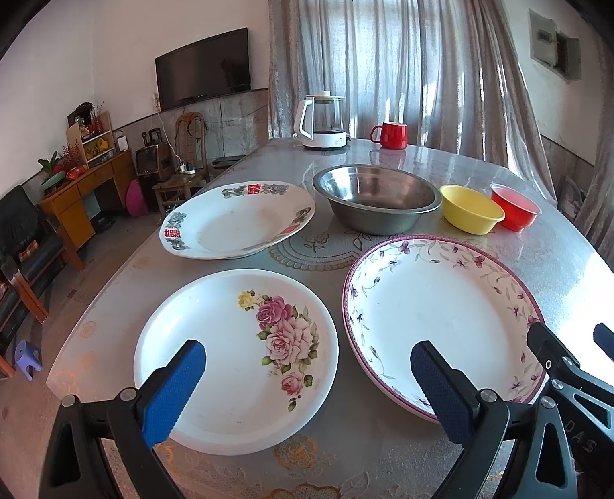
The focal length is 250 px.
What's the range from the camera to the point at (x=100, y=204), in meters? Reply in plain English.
The distance from the camera to the point at (x=100, y=204) is 2.186 m.
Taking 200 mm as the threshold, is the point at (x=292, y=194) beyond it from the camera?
yes
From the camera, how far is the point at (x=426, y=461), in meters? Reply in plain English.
The z-distance from the camera to the point at (x=426, y=461) is 0.098 m.
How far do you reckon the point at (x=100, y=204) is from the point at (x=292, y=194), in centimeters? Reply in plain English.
The point at (x=100, y=204) and the point at (x=292, y=194) sit about 313.6 cm from each other.
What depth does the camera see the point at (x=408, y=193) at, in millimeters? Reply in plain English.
The point at (x=408, y=193) has a depth from the camera of 337 mm.
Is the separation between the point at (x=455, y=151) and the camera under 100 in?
yes
